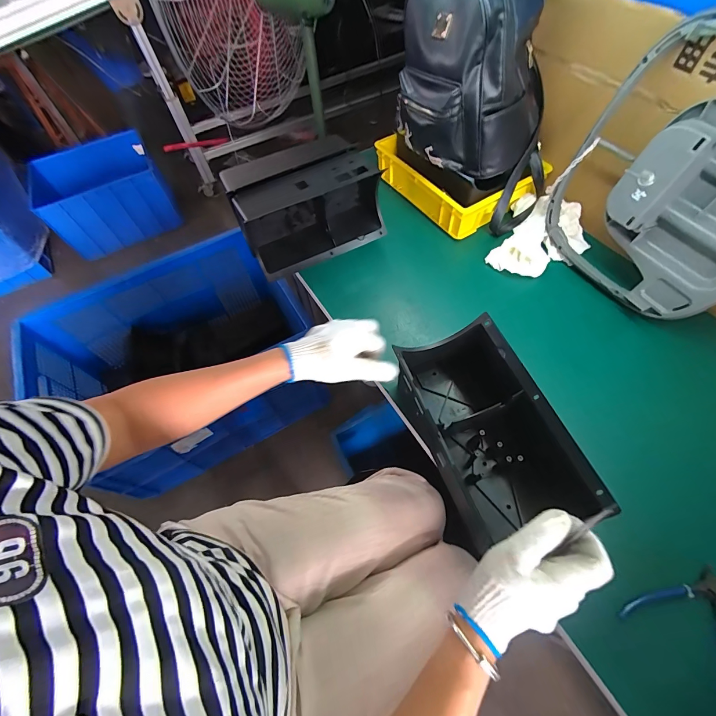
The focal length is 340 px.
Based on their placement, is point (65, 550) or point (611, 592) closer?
point (65, 550)

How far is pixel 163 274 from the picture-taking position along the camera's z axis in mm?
1215

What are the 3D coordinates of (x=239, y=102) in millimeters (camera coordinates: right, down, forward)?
(-394, -847, 1130)

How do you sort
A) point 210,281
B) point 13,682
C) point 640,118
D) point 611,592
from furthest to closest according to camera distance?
point 210,281, point 640,118, point 611,592, point 13,682

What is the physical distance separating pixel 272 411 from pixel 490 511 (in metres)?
0.851

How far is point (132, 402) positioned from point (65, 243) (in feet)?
6.923

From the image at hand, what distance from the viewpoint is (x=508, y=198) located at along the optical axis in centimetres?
73.7

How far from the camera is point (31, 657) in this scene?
16.9cm

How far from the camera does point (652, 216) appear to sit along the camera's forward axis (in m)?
0.565

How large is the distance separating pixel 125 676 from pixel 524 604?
302 mm

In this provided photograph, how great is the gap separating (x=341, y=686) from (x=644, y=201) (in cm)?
81.3

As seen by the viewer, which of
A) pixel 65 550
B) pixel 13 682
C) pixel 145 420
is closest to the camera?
pixel 13 682

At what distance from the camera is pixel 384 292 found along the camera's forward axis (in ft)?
2.383

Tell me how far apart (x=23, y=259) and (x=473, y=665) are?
2504 millimetres

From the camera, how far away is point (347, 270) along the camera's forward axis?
0.767 m

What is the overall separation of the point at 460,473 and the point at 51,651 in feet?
1.536

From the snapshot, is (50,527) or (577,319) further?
(577,319)

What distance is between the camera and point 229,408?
431 millimetres

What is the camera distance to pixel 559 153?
0.722 metres

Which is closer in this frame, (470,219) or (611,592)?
(611,592)

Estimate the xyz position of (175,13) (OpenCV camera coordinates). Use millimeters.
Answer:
(-420, -792, 782)

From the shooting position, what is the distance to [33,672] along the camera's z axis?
0.553 ft

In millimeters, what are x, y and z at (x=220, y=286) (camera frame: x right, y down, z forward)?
(-557, -291, 1380)
